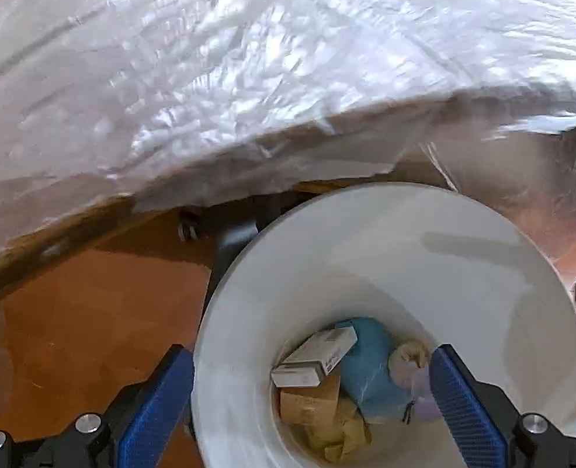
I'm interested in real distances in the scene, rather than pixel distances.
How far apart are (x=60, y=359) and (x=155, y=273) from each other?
0.455 m

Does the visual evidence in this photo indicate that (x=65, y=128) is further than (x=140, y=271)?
No

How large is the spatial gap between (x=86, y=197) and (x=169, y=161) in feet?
0.079

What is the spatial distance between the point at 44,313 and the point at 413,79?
134.9cm

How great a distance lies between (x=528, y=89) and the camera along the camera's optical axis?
104mm

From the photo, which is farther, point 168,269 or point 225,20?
point 168,269

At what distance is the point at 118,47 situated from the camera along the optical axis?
11.6 centimetres

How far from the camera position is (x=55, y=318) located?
3.397ft

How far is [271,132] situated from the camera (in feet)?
0.300

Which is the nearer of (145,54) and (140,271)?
(145,54)

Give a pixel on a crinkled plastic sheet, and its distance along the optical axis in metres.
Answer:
(253,55), 0.107 metres

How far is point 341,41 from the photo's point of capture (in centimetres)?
11.1

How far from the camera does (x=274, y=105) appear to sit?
0.314ft

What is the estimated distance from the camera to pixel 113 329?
40.30 inches

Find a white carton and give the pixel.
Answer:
(312, 357)

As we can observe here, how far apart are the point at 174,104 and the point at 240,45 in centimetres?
3.4

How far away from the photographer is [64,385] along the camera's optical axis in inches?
36.46

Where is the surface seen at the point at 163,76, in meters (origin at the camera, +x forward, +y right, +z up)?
(0.104, -0.041, 0.052)

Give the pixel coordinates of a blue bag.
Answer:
(371, 371)

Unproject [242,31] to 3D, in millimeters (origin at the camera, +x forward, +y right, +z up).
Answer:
(115, -17, 74)

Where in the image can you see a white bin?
[488, 265]
